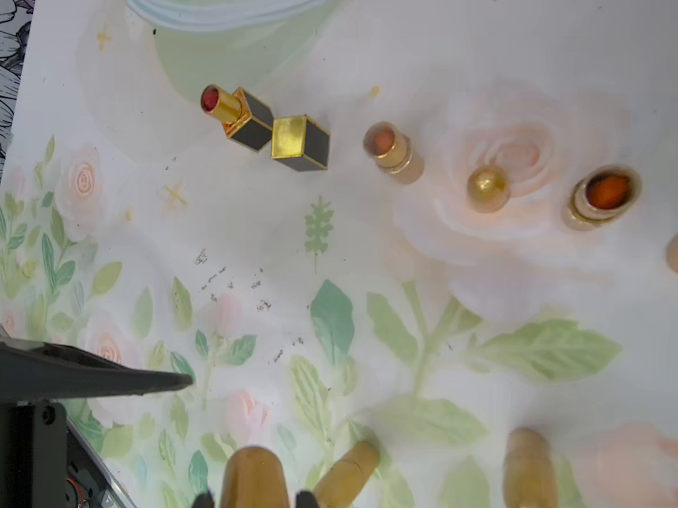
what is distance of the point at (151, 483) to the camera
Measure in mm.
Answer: 324 mm
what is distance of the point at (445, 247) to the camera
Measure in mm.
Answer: 243 mm
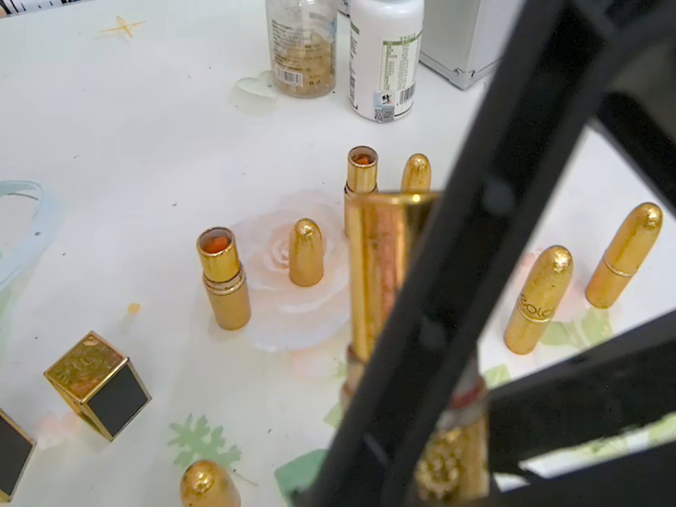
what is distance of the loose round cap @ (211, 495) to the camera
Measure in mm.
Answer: 214 mm
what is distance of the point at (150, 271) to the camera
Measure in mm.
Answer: 316 mm
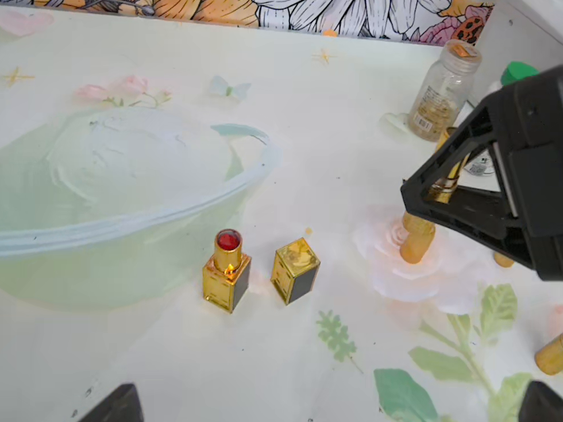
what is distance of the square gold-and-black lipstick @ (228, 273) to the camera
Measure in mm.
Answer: 252 mm
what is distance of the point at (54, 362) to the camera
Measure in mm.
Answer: 253 mm
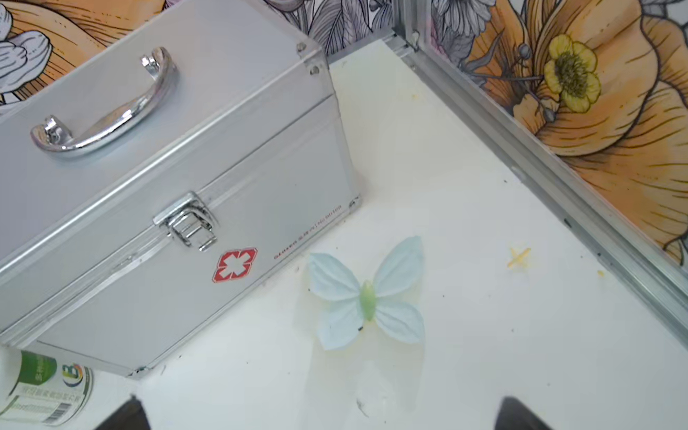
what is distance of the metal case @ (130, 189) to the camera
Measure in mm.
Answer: 192 mm
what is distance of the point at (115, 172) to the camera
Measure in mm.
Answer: 194 mm
